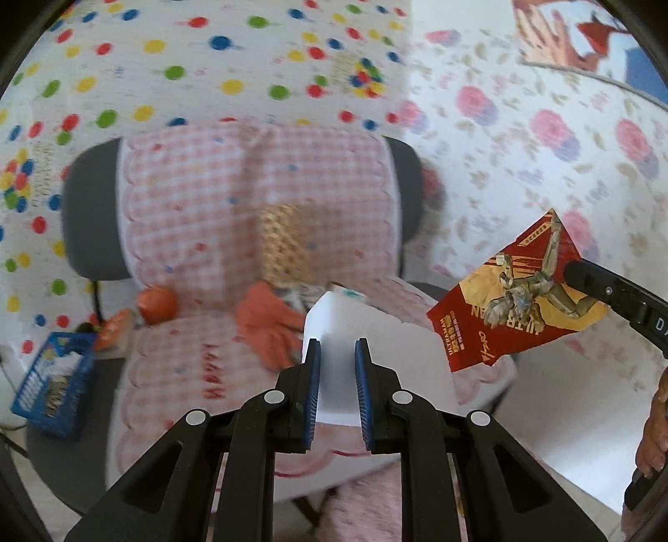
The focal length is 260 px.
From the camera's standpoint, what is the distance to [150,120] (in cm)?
35.9

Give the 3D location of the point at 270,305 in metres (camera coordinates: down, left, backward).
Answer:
(0.033, 0.099, -0.381)

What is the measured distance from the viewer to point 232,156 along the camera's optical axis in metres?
0.38

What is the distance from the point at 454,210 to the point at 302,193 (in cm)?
49.2

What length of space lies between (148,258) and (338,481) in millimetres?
447

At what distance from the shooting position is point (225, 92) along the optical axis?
428 millimetres

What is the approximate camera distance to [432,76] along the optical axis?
59.9 centimetres

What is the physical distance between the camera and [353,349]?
111mm

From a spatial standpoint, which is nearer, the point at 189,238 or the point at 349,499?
the point at 349,499

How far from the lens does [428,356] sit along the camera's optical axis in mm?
133

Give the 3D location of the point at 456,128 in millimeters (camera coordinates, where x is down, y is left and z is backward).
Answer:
(-471, -364, -613)

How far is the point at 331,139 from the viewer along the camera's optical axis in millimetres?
479

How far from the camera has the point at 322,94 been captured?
0.56m

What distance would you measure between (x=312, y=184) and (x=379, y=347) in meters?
0.42

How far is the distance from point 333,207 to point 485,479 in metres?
0.50

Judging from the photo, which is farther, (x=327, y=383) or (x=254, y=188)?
(x=254, y=188)

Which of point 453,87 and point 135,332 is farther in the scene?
point 453,87
